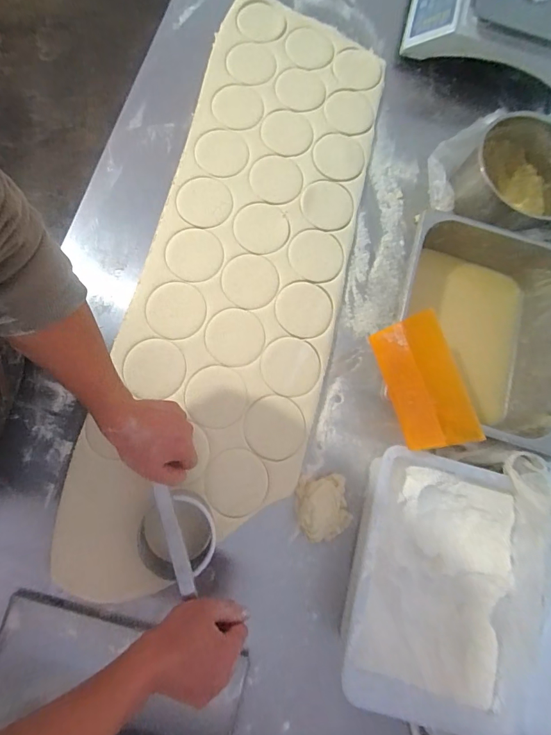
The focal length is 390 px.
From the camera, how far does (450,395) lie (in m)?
0.578

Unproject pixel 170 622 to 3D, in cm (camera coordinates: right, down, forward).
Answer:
(-12.7, 29.4, 49.4)

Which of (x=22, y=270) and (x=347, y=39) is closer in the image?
(x=22, y=270)

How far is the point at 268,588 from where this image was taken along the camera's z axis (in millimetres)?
639

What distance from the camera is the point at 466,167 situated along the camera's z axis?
708mm

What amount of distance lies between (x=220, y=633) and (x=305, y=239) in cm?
58.1

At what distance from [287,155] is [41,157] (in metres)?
1.341

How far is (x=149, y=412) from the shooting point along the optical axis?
1.692 feet

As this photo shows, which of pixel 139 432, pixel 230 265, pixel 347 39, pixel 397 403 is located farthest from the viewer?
pixel 347 39

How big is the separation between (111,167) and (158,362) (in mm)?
376

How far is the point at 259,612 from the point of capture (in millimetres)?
631

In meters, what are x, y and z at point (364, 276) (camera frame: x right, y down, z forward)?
(0.156, -0.167, 0.708)

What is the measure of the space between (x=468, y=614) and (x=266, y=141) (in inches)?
32.27

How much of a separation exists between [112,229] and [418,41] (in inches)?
27.30

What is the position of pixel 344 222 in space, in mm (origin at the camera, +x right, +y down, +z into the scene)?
(122, -267, 704)

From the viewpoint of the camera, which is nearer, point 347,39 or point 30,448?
point 30,448

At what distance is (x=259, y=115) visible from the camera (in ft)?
2.276

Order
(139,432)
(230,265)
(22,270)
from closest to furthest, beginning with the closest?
(22,270)
(139,432)
(230,265)

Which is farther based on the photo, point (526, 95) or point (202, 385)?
point (526, 95)

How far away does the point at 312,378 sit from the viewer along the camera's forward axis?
2.176 ft

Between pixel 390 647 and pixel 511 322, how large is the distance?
21.27 inches

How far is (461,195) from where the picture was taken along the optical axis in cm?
72.6

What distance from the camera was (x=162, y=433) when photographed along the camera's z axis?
20.04 inches
